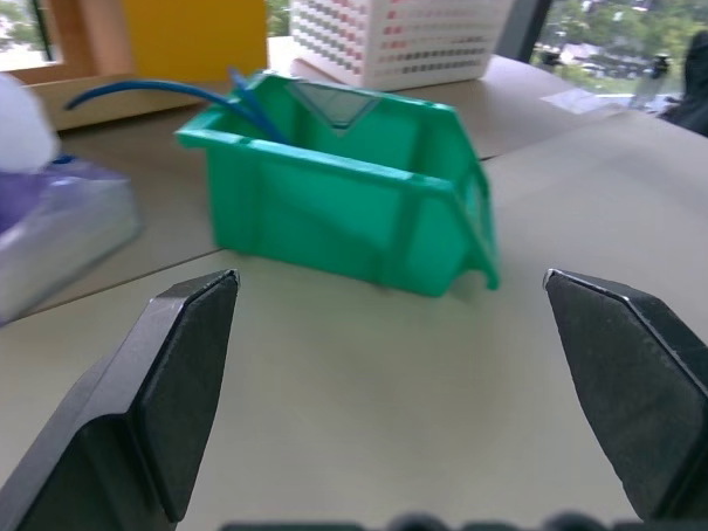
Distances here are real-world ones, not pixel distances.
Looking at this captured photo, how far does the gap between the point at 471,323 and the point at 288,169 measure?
0.136 metres

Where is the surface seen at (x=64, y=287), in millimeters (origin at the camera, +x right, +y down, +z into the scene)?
(-159, 12, 252)

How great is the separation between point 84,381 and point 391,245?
8.35 inches

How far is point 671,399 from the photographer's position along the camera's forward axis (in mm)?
65

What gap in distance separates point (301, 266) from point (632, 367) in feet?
0.760

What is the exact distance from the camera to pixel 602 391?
8.2cm

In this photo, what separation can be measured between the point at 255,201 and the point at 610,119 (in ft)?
1.665

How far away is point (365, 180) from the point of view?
0.781ft

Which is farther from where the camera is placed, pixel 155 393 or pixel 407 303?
pixel 407 303

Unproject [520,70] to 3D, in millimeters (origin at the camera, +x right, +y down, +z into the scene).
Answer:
(259, -304, 711)

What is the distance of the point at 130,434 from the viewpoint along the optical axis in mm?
59

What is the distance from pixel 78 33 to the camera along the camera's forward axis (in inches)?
16.91

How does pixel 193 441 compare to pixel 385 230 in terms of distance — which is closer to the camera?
pixel 193 441

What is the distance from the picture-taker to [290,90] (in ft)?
1.083

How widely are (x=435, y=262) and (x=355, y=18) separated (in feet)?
1.225

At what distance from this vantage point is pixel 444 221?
0.808ft

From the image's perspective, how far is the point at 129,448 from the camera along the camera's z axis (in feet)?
0.200

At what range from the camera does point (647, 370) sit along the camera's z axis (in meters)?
0.070

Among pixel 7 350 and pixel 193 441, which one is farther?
pixel 7 350

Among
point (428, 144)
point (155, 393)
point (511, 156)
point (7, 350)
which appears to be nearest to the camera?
point (155, 393)

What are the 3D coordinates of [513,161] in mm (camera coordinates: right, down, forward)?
(151, -99, 436)

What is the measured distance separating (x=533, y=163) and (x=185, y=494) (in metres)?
0.438

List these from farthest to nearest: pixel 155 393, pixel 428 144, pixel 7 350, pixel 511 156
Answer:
pixel 511 156 → pixel 428 144 → pixel 7 350 → pixel 155 393
